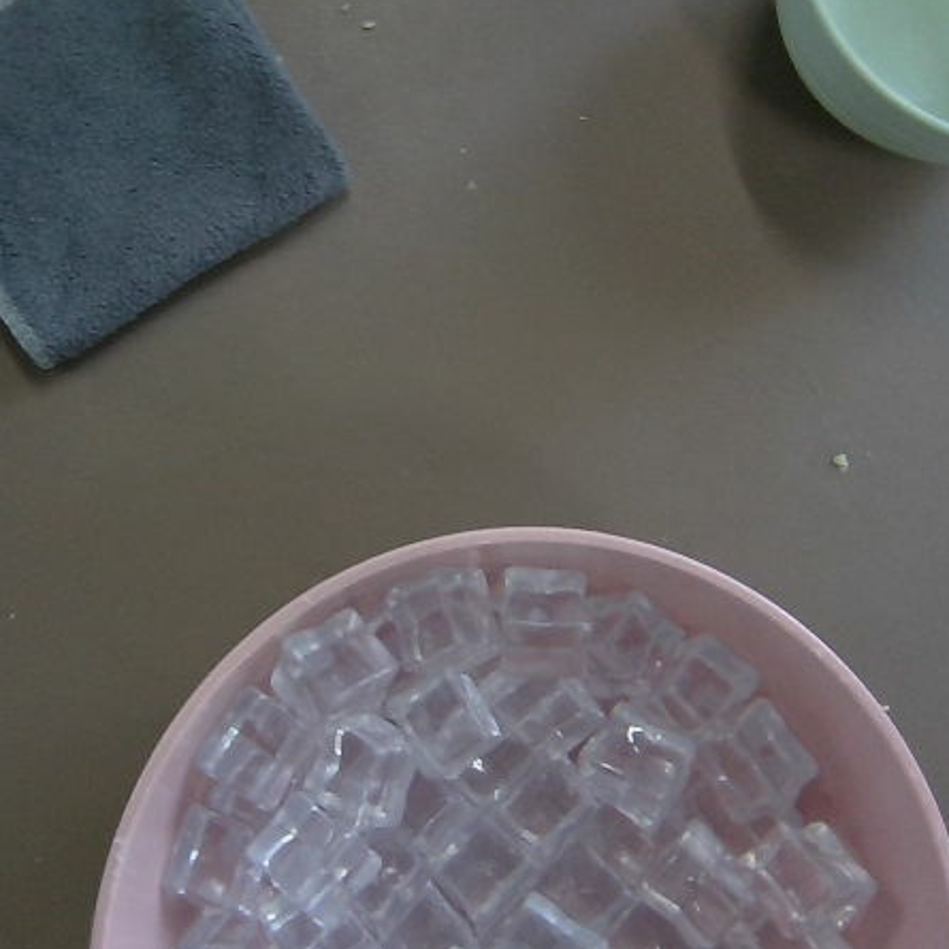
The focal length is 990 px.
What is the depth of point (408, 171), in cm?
34.0
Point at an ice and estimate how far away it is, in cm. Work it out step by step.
Location: (361, 775)
Edges: (344, 818), (385, 722)
Span in the image = √((385 - 344)² + (818 - 722)²) = 104 px
Real span ≈ 2.8 cm
Depth = focal length · real span / span in the image = 990 · 2.8 / 104 = 26.7 cm
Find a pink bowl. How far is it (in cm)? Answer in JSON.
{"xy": [866, 792], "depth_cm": 24.4}
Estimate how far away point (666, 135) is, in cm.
34.5
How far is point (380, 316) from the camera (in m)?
0.335
